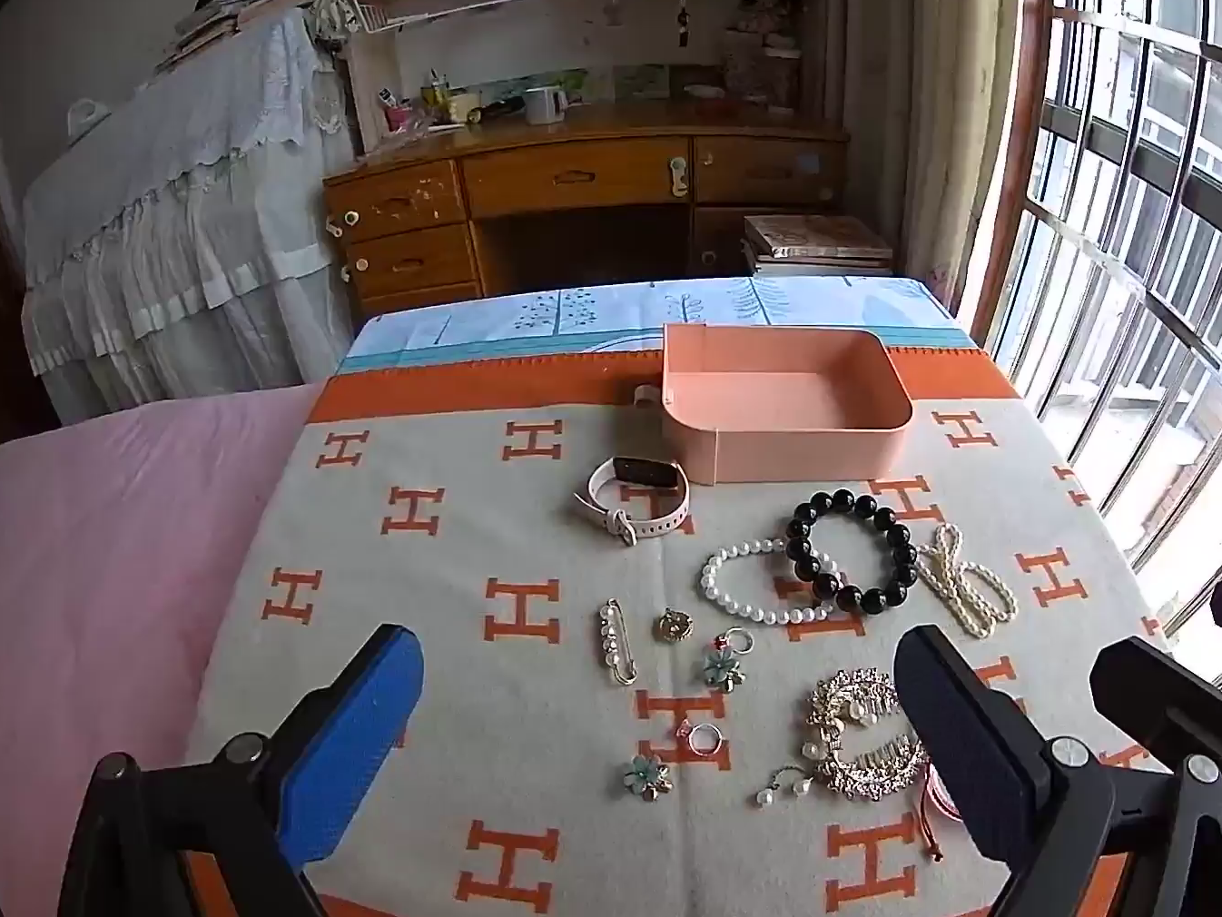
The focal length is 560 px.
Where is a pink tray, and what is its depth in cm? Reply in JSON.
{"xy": [754, 403], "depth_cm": 43.9}
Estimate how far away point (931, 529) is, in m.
0.343
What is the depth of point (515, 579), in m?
0.334
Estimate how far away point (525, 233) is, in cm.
141.8
